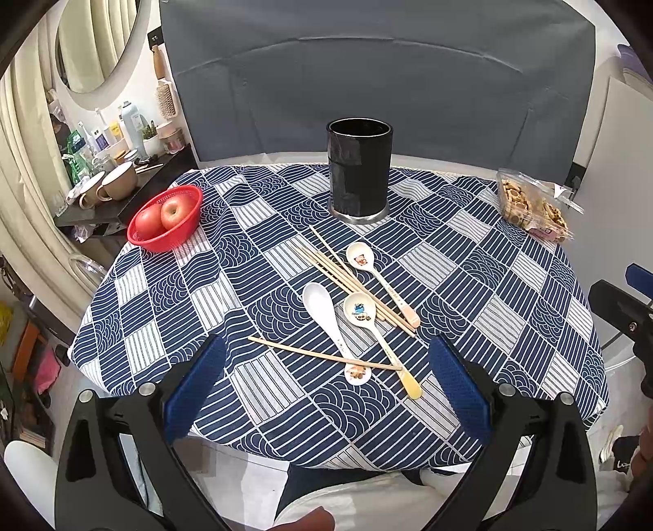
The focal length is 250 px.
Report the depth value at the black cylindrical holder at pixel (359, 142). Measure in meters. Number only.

0.330

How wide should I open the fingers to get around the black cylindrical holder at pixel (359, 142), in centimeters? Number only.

9.7

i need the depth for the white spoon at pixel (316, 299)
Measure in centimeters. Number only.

31.8

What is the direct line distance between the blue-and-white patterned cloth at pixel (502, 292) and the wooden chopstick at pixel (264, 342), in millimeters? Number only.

362

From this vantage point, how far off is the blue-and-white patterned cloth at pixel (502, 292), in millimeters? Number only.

325

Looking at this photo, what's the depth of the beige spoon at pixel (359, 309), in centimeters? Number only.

32.2

